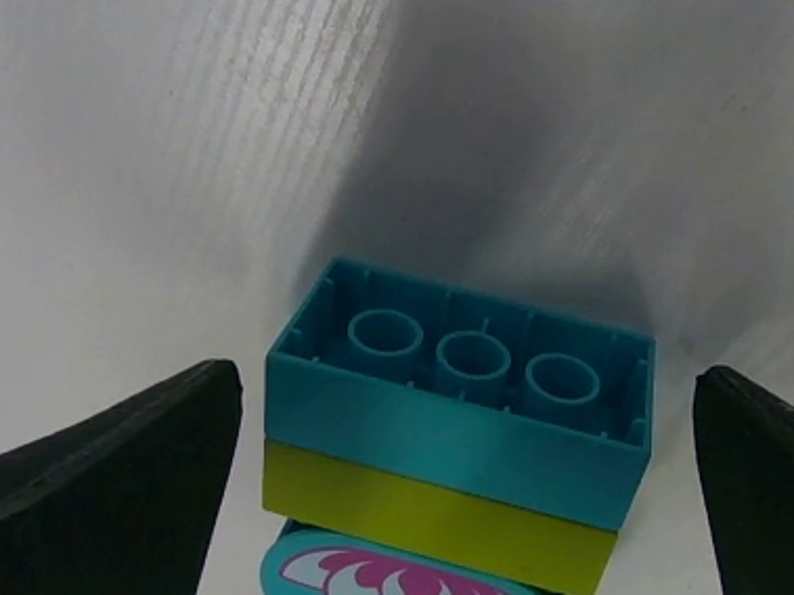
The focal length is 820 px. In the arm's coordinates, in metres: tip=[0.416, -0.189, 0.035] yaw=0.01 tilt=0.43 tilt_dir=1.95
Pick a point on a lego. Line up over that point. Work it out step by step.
Lego: pixel (487, 397)
Where the gripper would land: (460, 382)
Gap right in the picture ≈ 0.009 m
Gap up in the picture ≈ 0.012 m
Picture right, in the arm's axes = (cos(yaw), sin(yaw)) = (cos(0.01), sin(0.01)) = (1.000, 0.010)
Picture up, in the arm's axes = (-sin(yaw), cos(yaw)) = (-0.010, 1.000)
Move = gap right · picture right + gap up · picture up = 0.009 · (1.000, 0.010) + 0.012 · (-0.010, 1.000) = (0.009, 0.012) m
Target = tip + move = (0.416, -0.189) + (0.009, 0.012) = (0.425, -0.177) m
Length of the move = √(0.009² + 0.012²) = 0.015 m
Already lined up (within 0.02 m)? 0.015 < 0.02, so yes
